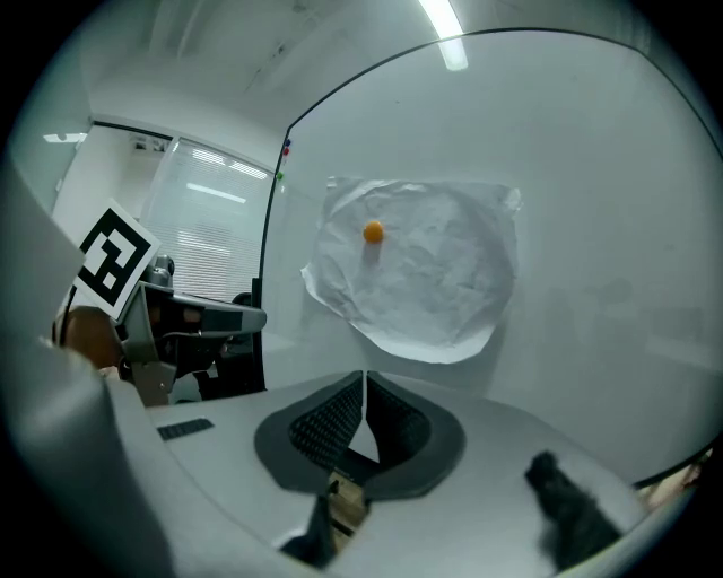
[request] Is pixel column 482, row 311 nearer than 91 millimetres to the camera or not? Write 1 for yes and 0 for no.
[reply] 0
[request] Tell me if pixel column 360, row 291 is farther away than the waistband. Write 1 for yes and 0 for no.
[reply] The camera can't see the waistband from here.
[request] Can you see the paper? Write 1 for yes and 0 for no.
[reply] 1
